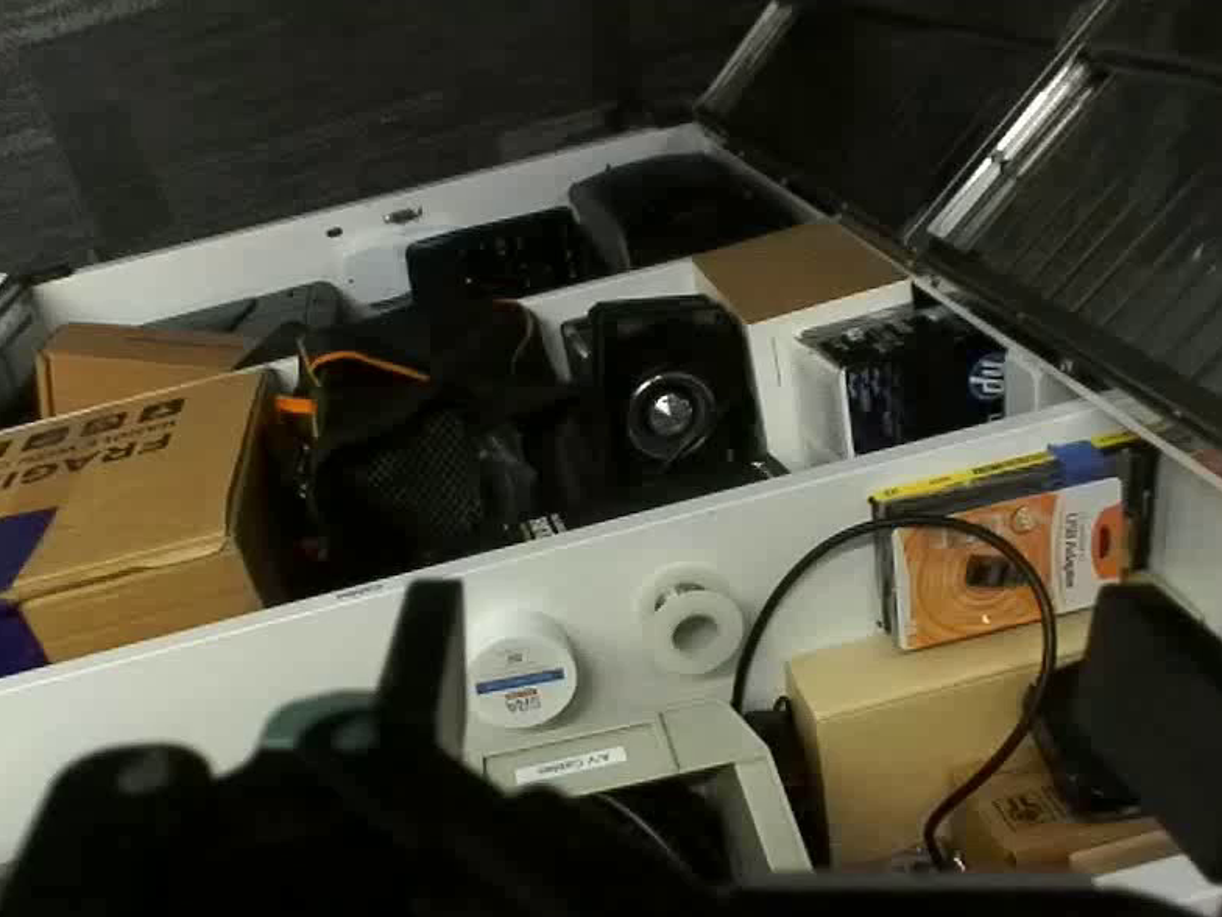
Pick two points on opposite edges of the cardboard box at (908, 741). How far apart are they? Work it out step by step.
Actual size ≈ 11.9 cm
Endpoints: (811, 765), (1017, 715)
Size in the image = sqrt((1017 - 811)^2 + (765 - 715)^2) = 212 px
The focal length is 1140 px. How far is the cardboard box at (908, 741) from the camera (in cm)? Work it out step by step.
Distance from the camera = focal length * actual size / size in the image = 1140 * 11.9 / 212 = 64.0 cm
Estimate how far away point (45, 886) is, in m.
0.092
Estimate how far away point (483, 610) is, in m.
0.626
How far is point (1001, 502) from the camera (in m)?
0.594
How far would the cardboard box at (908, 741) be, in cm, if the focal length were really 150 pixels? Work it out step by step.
Distance from the camera = focal length * actual size / size in the image = 150 * 11.9 / 212 = 8.4 cm
